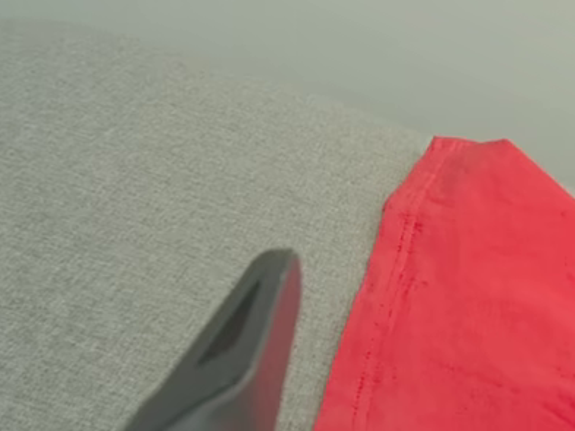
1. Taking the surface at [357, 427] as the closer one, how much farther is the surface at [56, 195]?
3.4 inches
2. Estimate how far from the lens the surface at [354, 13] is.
29.5 inches
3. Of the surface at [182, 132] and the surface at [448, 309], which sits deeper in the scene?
the surface at [182, 132]
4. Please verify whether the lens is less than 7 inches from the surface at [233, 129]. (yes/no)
no
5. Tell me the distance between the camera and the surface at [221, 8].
31.1 inches
